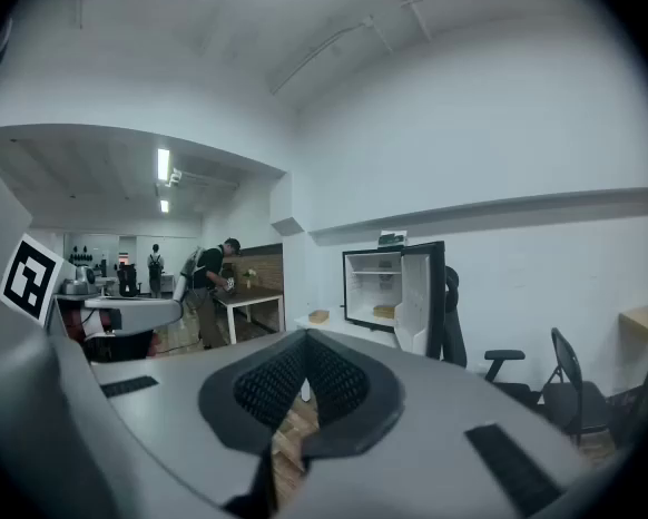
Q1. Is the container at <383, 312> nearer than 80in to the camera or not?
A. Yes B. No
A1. A. Yes

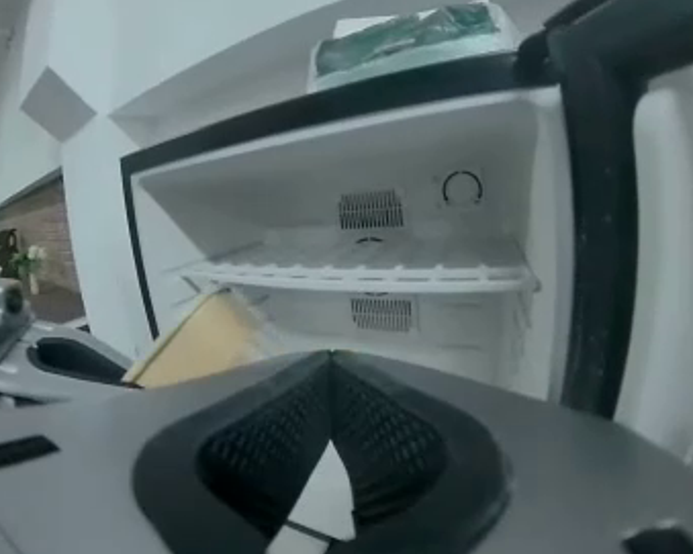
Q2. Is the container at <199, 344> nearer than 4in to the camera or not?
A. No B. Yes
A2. A. No

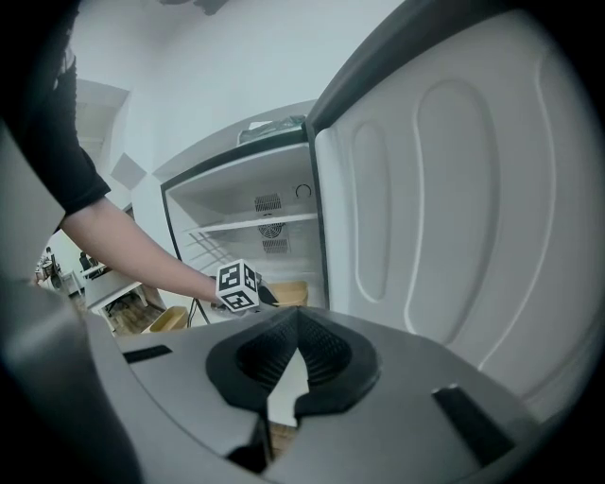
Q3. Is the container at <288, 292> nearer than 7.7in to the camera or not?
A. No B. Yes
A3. A. No

